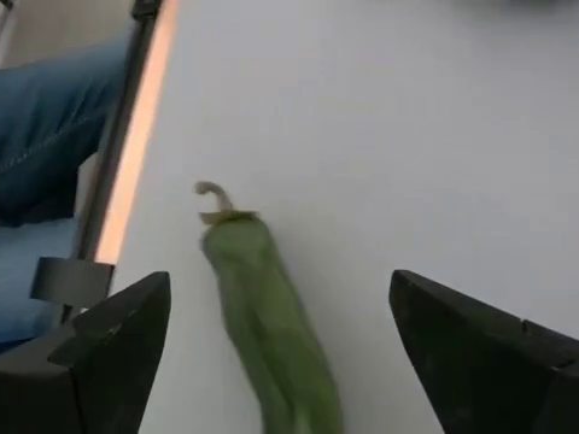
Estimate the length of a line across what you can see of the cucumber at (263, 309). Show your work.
Actual span ~ 3.2 cm
Endpoints: (225, 324), (298, 297)
Span in the image = sqrt((298 - 225)**2 + (324 - 297)**2) = 78 px
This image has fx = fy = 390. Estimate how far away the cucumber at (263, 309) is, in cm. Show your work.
Depth = focal length * actual span / span in the image = 390 * 3.2 / 78 = 16.0 cm
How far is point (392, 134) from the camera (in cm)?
17.8
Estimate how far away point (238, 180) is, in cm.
20.1
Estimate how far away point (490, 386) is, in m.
0.07
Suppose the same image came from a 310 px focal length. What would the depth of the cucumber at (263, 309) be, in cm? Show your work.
Depth = focal length * actual span / span in the image = 310 * 3.2 / 78 = 12.7 cm
